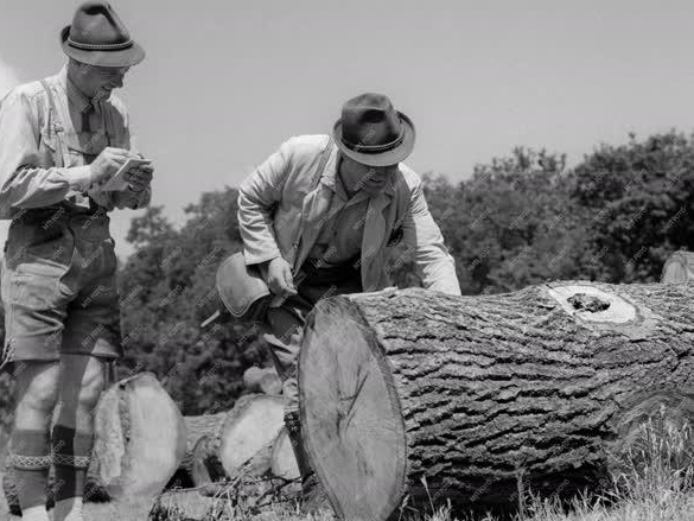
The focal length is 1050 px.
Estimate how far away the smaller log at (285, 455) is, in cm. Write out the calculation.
Endpoints: (281, 431), (295, 480)
Actual size ~ 34.6 cm
Apparent size = sqrt((295 - 281)**2 + (480 - 431)**2) = 51 px
Depth = focal length * actual size / apparent size = 1050 * 34.6 / 51 = 712.4 cm
